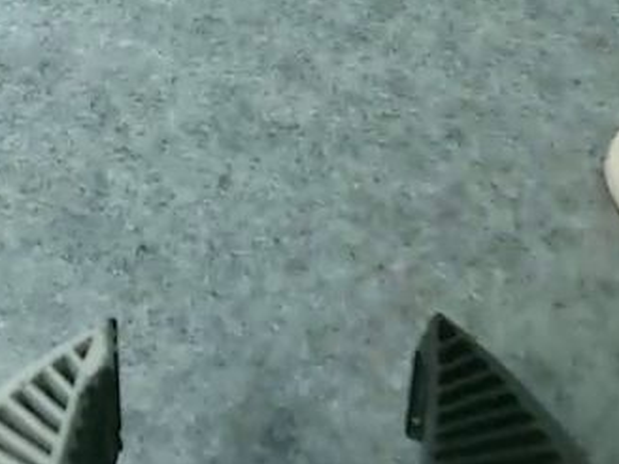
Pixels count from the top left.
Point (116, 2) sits 18.5 centimeters from the camera.
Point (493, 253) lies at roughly 17.1 centimeters from the camera.
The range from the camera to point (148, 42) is 18.2 centimeters.
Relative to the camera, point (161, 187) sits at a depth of 16.8 centimeters.
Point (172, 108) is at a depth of 17.6 centimeters.
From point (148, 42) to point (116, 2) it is 1.3 centimeters.
